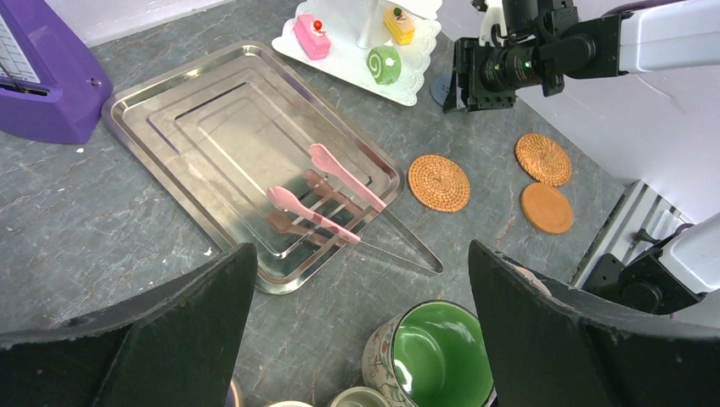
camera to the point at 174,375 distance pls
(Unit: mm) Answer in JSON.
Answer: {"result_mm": 85}
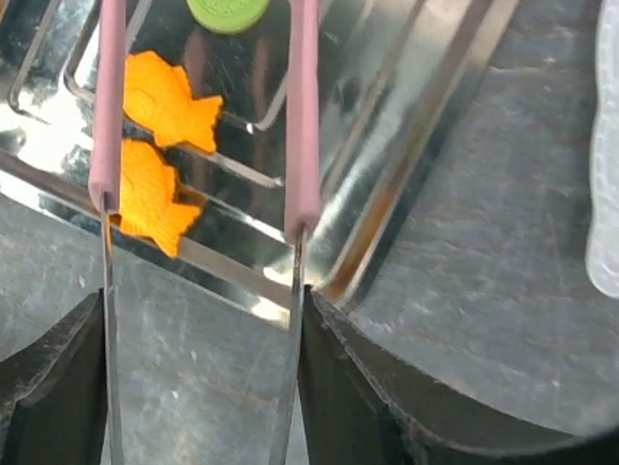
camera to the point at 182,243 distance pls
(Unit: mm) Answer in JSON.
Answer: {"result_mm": 327}
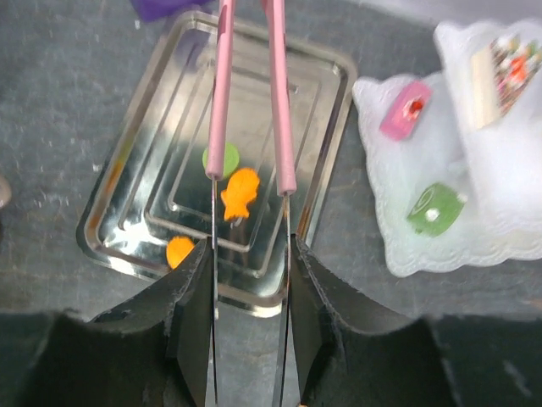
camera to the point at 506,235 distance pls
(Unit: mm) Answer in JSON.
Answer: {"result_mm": 449}
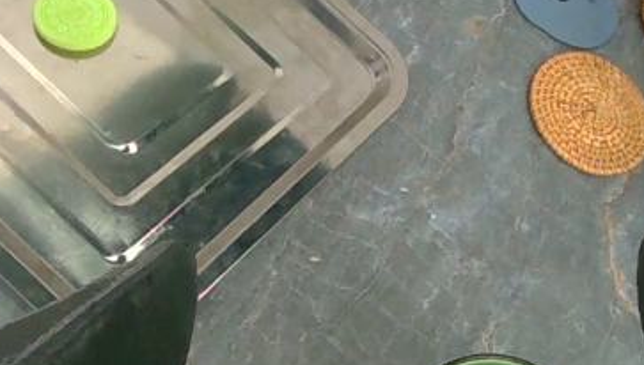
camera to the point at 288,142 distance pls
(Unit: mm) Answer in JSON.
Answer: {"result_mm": 458}
